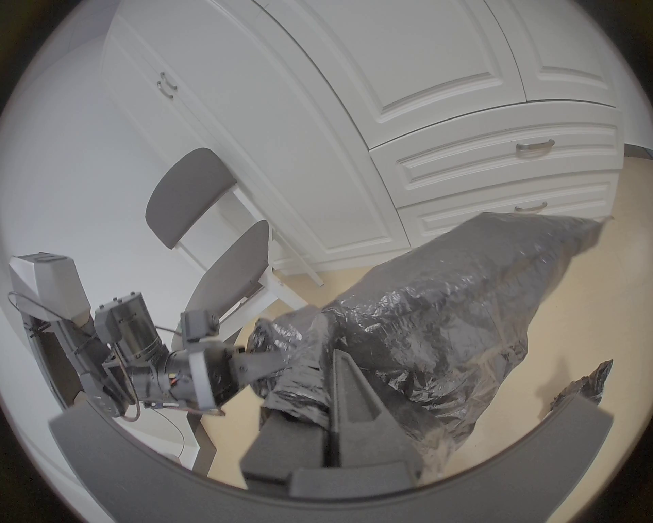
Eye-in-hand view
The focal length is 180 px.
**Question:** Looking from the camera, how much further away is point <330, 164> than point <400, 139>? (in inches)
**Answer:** 5 inches

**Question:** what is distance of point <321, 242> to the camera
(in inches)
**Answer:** 29 inches

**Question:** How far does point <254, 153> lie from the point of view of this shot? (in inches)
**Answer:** 19 inches

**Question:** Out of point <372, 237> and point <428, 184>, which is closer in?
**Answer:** point <428, 184>

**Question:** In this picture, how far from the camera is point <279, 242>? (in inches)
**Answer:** 28 inches

